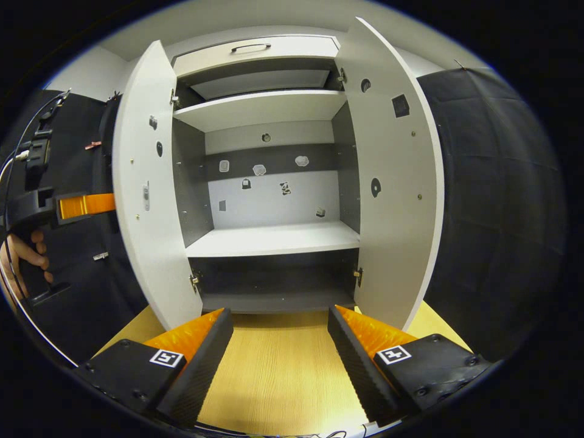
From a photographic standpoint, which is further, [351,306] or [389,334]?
[351,306]

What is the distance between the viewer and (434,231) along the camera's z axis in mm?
200

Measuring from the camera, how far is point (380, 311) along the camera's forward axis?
13.54 inches

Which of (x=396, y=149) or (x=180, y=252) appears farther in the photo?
(x=180, y=252)

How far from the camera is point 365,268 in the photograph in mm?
445

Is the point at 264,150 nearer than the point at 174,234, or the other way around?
the point at 174,234

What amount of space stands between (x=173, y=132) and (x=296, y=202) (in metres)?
0.520

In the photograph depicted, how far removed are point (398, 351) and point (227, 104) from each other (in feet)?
2.084

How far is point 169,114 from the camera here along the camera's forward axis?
1.268ft

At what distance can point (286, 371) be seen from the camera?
364 mm

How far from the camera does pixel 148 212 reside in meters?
0.322

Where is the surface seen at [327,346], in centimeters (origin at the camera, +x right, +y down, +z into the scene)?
(11.5, 42.5, 45.4)

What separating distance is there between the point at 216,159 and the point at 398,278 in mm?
734

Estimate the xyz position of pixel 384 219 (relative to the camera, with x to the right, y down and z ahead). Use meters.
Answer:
(0.177, 0.000, 0.345)

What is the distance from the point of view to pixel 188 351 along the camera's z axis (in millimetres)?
73

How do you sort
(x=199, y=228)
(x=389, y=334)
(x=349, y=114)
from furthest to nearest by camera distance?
(x=199, y=228), (x=349, y=114), (x=389, y=334)

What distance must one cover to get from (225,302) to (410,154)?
631 mm

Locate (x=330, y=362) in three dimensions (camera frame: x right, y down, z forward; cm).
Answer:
(11.5, 44.3, 38.6)

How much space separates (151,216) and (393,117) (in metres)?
0.501

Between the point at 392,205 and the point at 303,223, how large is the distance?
45.5 centimetres

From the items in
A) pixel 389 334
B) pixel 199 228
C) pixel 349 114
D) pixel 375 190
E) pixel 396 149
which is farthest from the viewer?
pixel 199 228

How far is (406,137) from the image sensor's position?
225 mm

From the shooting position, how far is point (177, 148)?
0.471 m
